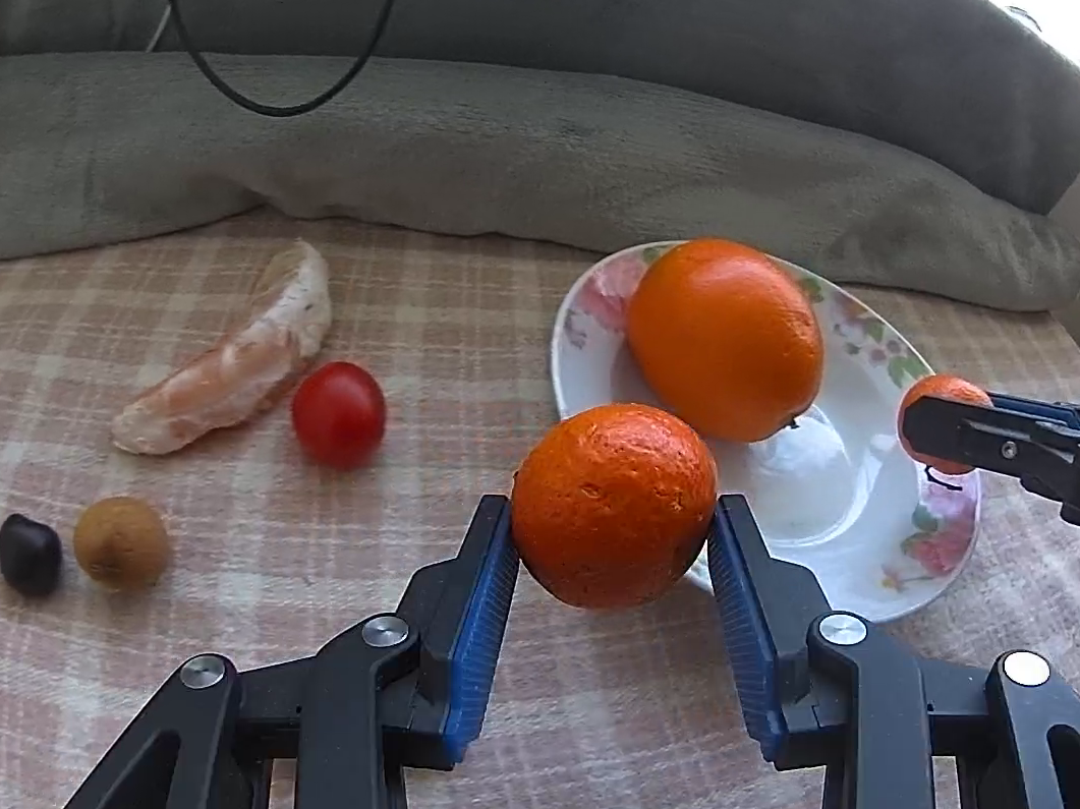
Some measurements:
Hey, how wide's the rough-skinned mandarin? about 37 millimeters
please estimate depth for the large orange about 201 millimeters
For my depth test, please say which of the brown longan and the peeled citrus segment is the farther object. the peeled citrus segment
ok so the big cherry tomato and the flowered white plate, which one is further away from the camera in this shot the flowered white plate
